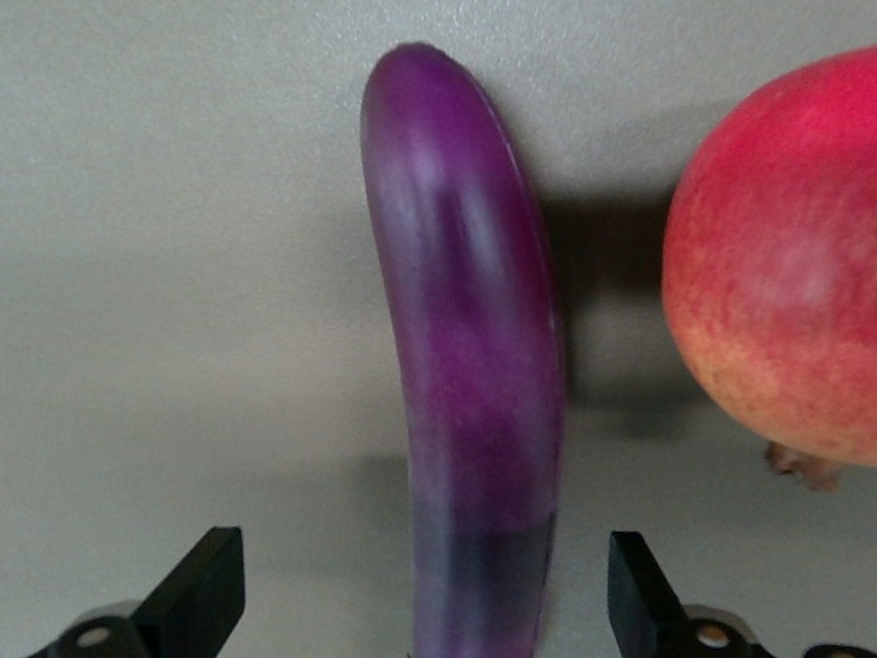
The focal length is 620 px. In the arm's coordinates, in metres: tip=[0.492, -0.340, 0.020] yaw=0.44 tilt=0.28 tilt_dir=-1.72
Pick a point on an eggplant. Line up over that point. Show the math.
Eggplant: at (472, 397)
Spot straight below the gripper: (428, 542)
Offset right in the picture: about 0.014 m
Offset up in the picture: about 0.048 m
Picture right, in the arm's axes = (cos(yaw), sin(yaw)) = (cos(0.44), sin(0.44)) = (0.905, 0.426)
Picture up, in the arm's axes = (-sin(yaw), cos(yaw)) = (-0.426, 0.905)
Move = offset right * picture right + offset up * picture up = 0.014 * (0.905, 0.426) + 0.048 * (-0.426, 0.905) = (-0.008, 0.049) m
Goal = tip + move = (0.492, -0.340) + (-0.008, 0.049) = (0.484, -0.291) m
Length of the move = sqrt((-0.008)^2 + 0.049^2) = 0.050 m
Already lined up (within 0.02 m)? 0.050 >= 0.02, so no
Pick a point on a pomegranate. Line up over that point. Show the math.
Pomegranate: at (839, 253)
Spot straight below the gripper: (428, 542)
Offset right in the picture: about 0.074 m
Offset up in the picture: about 0.088 m
Picture right, in the arm's axes = (cos(yaw), sin(yaw)) = (cos(0.44), sin(0.44)) = (0.905, 0.426)
Picture up, in the arm's axes = (-sin(yaw), cos(yaw)) = (-0.426, 0.905)
Move = offset right * picture right + offset up * picture up = 0.074 * (0.905, 0.426) + 0.088 * (-0.426, 0.905) = (0.029, 0.111) m
Goal = tip + move = (0.492, -0.340) + (0.029, 0.111) = (0.521, -0.229) m
Length of the move = sqrt(0.029^2 + 0.111^2) = 0.115 m
Already lined up (within 0.02 m)? 0.115 >= 0.02, so no
